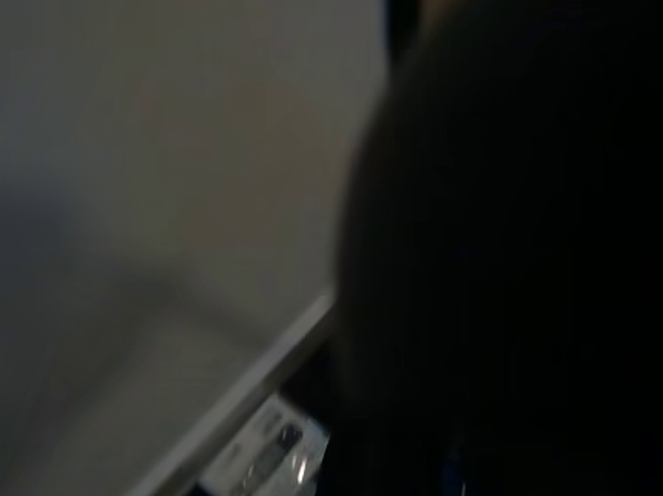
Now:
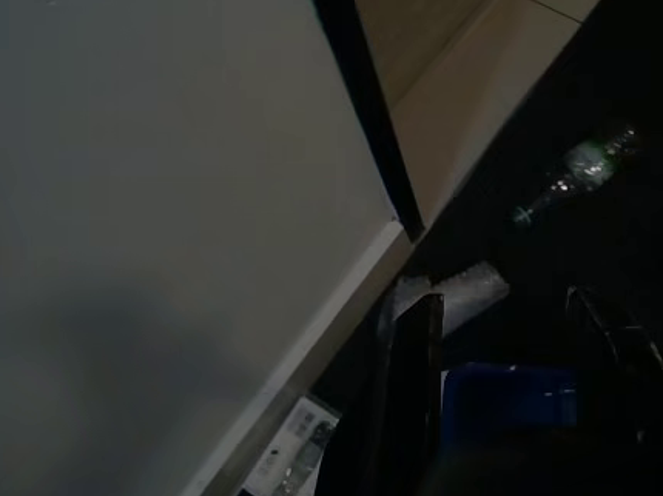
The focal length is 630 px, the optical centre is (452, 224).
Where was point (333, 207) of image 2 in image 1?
hidden
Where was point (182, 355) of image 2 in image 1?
[177, 352]
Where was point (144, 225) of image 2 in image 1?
[180, 226]
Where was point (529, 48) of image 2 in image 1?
hidden
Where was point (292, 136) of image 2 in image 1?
[334, 143]
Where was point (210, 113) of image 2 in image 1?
[271, 117]
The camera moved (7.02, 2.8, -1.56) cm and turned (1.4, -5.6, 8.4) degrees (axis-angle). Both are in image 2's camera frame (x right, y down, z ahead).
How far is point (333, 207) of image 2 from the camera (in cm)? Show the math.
Same point in image 1: hidden, so can't triangulate
Depth ~ 56.0 cm
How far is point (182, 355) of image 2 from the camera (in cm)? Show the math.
Same point in image 1: (177, 352)
Lens distortion: small
With the camera's turn undone = (177, 352) rotated by (-1.4, 5.6, -8.4) degrees = (268, 397)
Shift in x = 268 - 182 = 86 px
Pixels from centre = 268 - 452 = -184 px
Depth = (focal length * move right - pixels from centre * move ahead) / shift = (630 * 7.02 - (-184) * (-1.56)) / 86 = (4422.6 - 287.04) / 86 = 4135.56 / 86 = 48.1 cm
